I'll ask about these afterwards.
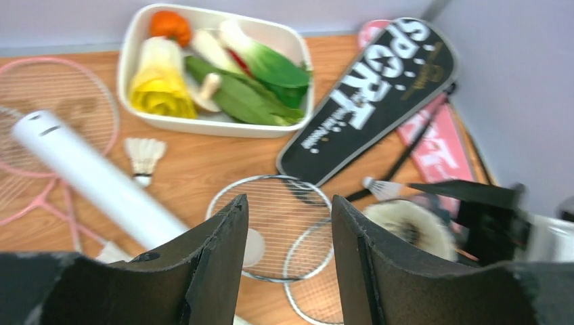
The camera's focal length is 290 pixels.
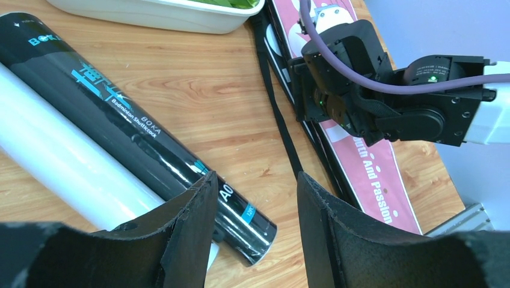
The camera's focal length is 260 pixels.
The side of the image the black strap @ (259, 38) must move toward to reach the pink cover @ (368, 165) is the right.
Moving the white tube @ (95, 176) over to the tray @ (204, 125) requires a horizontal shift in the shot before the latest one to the right.
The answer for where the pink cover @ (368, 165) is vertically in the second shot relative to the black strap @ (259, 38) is down.
